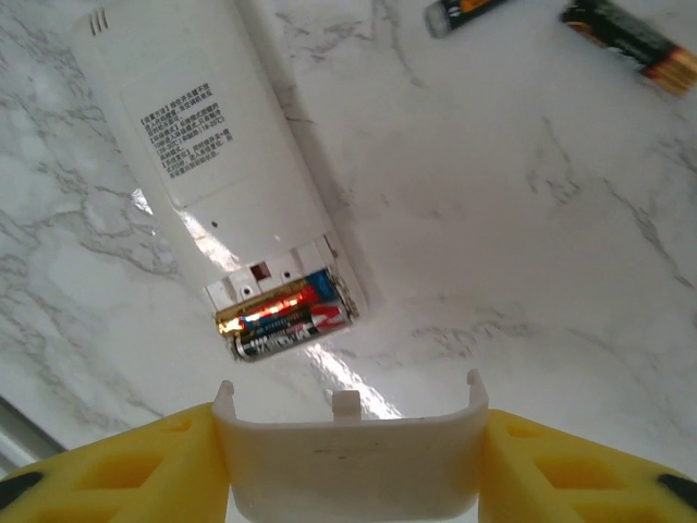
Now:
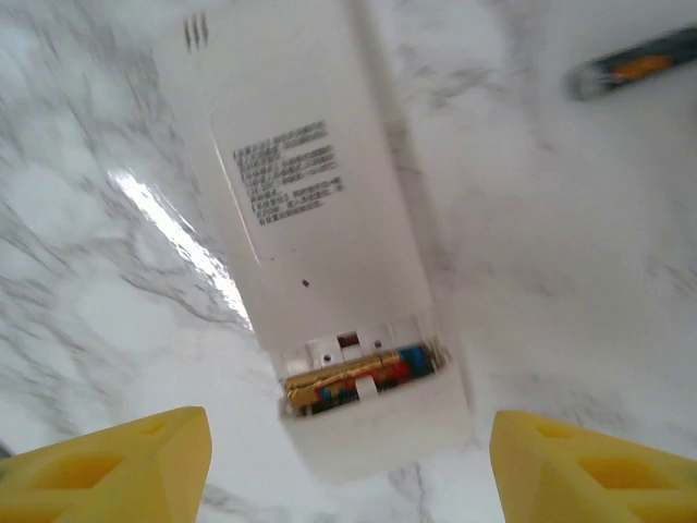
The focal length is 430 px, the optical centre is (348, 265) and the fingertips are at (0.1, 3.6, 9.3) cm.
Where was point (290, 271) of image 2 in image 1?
[200, 216]
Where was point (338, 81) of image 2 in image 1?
[216, 48]
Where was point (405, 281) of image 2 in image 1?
[298, 214]
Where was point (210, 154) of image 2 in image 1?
[124, 123]
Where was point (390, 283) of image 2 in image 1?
[285, 217]
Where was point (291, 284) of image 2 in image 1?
[203, 227]
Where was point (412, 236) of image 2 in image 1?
[299, 174]
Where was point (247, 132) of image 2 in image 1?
[150, 101]
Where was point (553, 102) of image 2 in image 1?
[415, 43]
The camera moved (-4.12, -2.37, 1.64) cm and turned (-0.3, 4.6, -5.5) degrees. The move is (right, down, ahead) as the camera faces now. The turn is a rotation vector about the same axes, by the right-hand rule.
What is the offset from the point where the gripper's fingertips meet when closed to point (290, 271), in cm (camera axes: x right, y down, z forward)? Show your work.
In image 1: (200, 216)
Lens distortion: small
Corrected for the turn = (200, 216) rotated by (0.3, -4.6, 5.5) degrees = (166, 196)
Disparity in x = 166 − 290 = -124 px
Pixels from centre = 166 − 348 = -182 px
Depth = (focal length × move right − pixels from centre × move ahead) ÷ disparity = (430 × (-4.12) − (-182) × 1.64) ÷ (-124) = (-1771.6 − (-298.48)) ÷ (-124) = -1473.12 ÷ (-124) = 11.9 cm
Right of the camera = (x − centre x) × depth ÷ focal length = (290 − 348) × 11.9 ÷ 430 = -1.6 cm
Down from the camera = (y − centre y) × depth ÷ focal length = (271 − 265) × 11.9 ÷ 430 = 0.2 cm
From the fingertips = (right, down, depth) − fingertips = (-1.6, 0.2, 11.9) − (0.1, 3.6, 9.3) = (-1.7, -3.4, 2.6) cm
Between the fingers? no
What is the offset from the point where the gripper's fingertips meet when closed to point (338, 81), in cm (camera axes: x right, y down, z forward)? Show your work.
In image 1: (216, 48)
Lens distortion: small
Corrected for the turn = (216, 48) rotated by (0.3, -4.6, 5.5) degrees = (199, 26)
Disparity in x = 199 − 338 = -139 px
Pixels from centre = 199 − 348 = -149 px
Depth = (focal length × move right − pixels from centre × move ahead) ÷ disparity = (430 × (-4.12) − (-149) × 1.64) ÷ (-139) = (-1771.6 − (-244.36)) ÷ (-139) = -1527.24 ÷ (-139) = 11.0 cm
Right of the camera = (x − centre x) × depth ÷ focal length = (338 − 348) × 11.0 ÷ 430 = -0.3 cm
Down from the camera = (y − centre y) × depth ÷ focal length = (81 − 265) × 11.0 ÷ 430 = -4.7 cm
From the fingertips = (right, down, depth) − fingertips = (-0.3, -4.7, 11.0) − (0.1, 3.6, 9.3) = (-0.4, -8.3, 1.7) cm
Between the fingers? no
